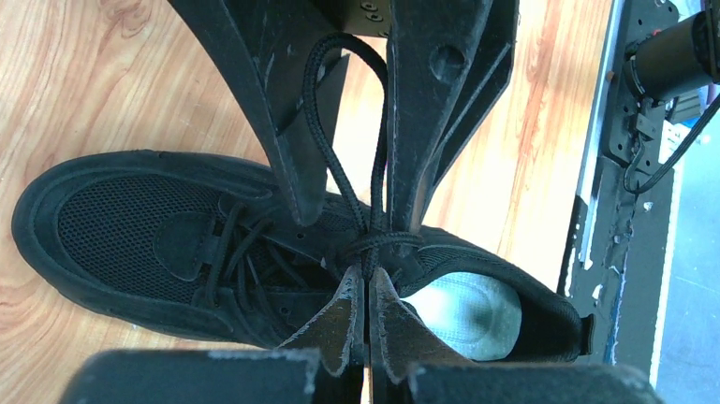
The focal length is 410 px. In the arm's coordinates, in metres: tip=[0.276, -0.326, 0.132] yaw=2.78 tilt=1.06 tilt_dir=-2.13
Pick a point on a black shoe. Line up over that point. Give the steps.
Black shoe: pixel (158, 234)
Spot straight below the gripper: (304, 278)
Offset right in the image ≈ -0.077 m
Offset up in the image ≈ 0.016 m
Image right, in the arm's axes = (cos(yaw), sin(yaw)) = (cos(2.78), sin(2.78)) = (-0.935, 0.354)
Image up, in the arm's axes = (-sin(yaw), cos(yaw)) = (-0.354, -0.935)
Move = offset right * image right + offset up * image up = -0.077 * (-0.935, 0.354) + 0.016 * (-0.354, -0.935) = (0.066, -0.042) m
Target = tip + move = (0.276, -0.326) + (0.066, -0.042) = (0.342, -0.368) m
Distance to move = sqrt(0.066^2 + (-0.042)^2) = 0.078 m
Lined up before moving (within 0.02 m)? 0.078 >= 0.02, so no
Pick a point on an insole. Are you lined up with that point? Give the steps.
Insole: pixel (467, 306)
Spot straight below the gripper: (304, 278)
Offset right in the image ≈ 0.092 m
Offset up in the image ≈ -0.015 m
Image right, in the arm's axes = (cos(yaw), sin(yaw)) = (cos(2.78), sin(2.78)) = (-0.935, 0.354)
Image up, in the arm's axes = (-sin(yaw), cos(yaw)) = (-0.354, -0.935)
Move = offset right * image right + offset up * image up = 0.092 * (-0.935, 0.354) + (-0.015) * (-0.354, -0.935) = (-0.081, 0.047) m
Target = tip + move = (0.276, -0.326) + (-0.081, 0.047) = (0.195, -0.279) m
Distance to move = sqrt((-0.081)^2 + 0.047^2) = 0.094 m
Lined up (within 0.02 m)? 0.094 >= 0.02, so no
